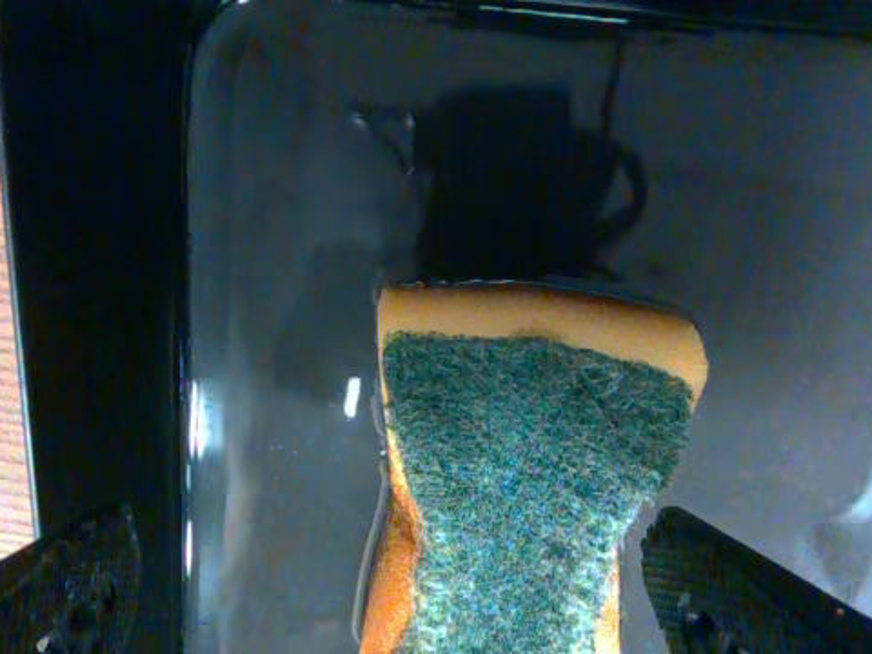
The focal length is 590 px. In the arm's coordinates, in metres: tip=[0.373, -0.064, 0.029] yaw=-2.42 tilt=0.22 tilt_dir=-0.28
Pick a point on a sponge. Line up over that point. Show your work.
Sponge: pixel (542, 380)
Spot straight below the gripper: (393, 515)
Gap right in the picture ≈ 0.024 m
Gap up in the picture ≈ 0.024 m
Picture right, in the arm's axes = (cos(yaw), sin(yaw)) = (cos(-2.42), sin(-2.42)) = (-0.751, -0.661)
Picture up, in the arm's axes = (-sin(yaw), cos(yaw)) = (0.661, -0.751)
Move = gap right * picture right + gap up * picture up = 0.024 * (-0.751, -0.661) + 0.024 * (0.661, -0.751) = (-0.002, -0.034) m
Goal = tip + move = (0.373, -0.064) + (-0.002, -0.034) = (0.371, -0.098) m
Distance to move = sqrt((-0.002)^2 + (-0.034)^2) = 0.034 m
Already lined up (within 0.02 m)? 0.034 >= 0.02, so no
